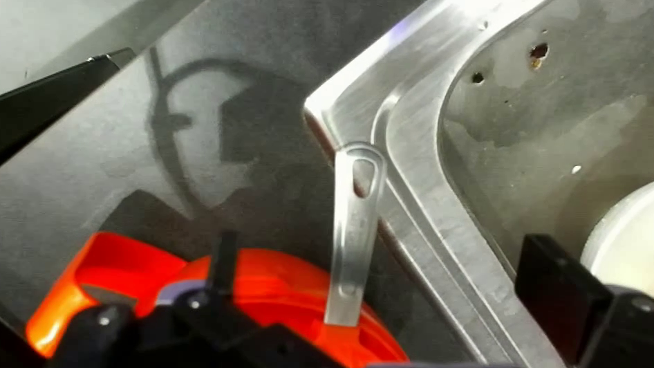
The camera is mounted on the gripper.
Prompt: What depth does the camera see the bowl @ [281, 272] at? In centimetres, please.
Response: About 21.4 centimetres

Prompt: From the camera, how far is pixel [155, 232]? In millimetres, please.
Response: About 247 millimetres

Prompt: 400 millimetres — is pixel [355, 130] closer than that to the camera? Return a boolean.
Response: True

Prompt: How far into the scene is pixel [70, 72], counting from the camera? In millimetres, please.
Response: About 610 millimetres

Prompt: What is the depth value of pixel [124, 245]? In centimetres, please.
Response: About 22.9 centimetres

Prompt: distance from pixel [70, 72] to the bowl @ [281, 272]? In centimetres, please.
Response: About 52.5 centimetres

